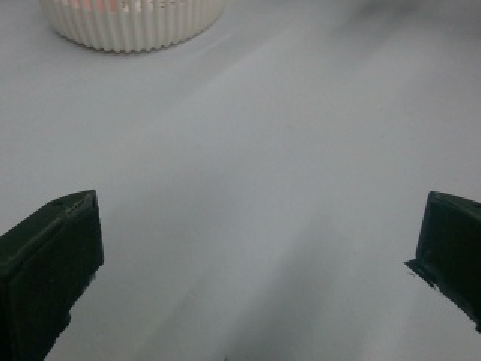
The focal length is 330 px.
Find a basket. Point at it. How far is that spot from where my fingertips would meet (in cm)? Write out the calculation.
Where the fingertips would meet: pixel (257, 202), depth ≈ 11.4 cm
Basket: pixel (113, 26), depth ≈ 21.5 cm
Ahead = object depth - fingertip depth = 21.5 - 11.4 = 10.1 cm
Right of the fingertips ≈ -8.7 cm
Down from the fingertips ≈ -11.0 cm
Straight-line distance = √(ahead² + right² + down²) = √(10.1² + (-8.7)² + (-11.0)²) = 17.3 cm
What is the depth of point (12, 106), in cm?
19.8
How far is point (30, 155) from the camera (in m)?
0.177
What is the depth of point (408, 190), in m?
0.187
